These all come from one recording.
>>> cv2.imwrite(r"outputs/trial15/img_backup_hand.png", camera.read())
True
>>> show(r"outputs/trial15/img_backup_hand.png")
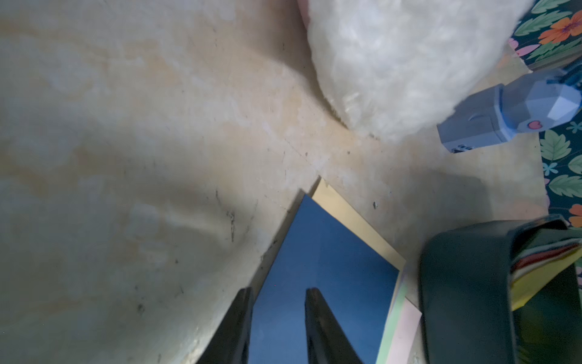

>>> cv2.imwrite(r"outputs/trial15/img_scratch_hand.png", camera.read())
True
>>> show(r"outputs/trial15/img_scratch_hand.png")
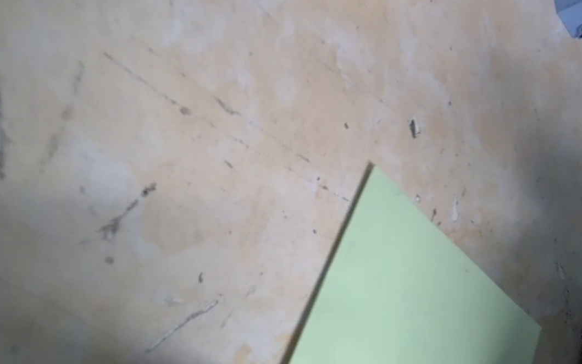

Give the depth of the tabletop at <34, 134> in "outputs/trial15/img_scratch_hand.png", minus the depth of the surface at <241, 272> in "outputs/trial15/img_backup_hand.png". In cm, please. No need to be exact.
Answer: -5 centimetres.
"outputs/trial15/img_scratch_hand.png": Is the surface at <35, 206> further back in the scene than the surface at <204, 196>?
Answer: No.
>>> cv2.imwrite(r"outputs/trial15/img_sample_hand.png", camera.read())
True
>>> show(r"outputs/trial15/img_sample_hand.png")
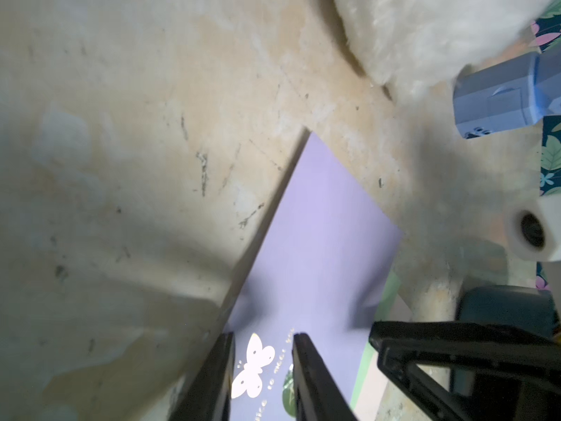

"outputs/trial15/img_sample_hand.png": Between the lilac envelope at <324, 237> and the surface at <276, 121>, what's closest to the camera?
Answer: The surface at <276, 121>.
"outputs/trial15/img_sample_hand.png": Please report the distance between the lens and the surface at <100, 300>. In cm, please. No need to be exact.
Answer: Around 7 centimetres.
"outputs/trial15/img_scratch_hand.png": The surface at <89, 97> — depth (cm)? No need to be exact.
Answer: Around 8 centimetres.
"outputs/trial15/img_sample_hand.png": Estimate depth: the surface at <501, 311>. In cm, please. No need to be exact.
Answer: Around 24 centimetres.
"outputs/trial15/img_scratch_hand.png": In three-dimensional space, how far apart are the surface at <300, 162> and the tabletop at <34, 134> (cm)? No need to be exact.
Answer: Around 7 centimetres.
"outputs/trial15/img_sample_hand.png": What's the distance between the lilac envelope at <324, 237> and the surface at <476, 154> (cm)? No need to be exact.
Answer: Around 28 centimetres.
